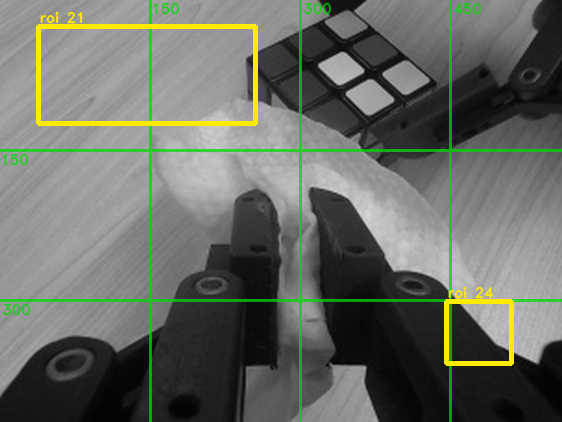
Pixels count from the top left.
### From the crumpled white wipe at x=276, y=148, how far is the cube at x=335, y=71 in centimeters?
6.3 cm.

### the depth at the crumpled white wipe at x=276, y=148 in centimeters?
11.7 cm.

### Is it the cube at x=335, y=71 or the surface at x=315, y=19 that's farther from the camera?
The surface at x=315, y=19.

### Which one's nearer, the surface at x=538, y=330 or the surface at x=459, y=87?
The surface at x=459, y=87.

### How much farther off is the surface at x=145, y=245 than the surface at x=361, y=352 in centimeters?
10.3 cm.

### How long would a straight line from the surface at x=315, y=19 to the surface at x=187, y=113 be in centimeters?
10.8 cm.

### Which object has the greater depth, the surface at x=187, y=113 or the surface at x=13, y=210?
The surface at x=187, y=113.

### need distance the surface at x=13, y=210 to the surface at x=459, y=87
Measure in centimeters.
20.3 cm.

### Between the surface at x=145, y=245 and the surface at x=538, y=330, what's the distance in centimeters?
17.6 cm.

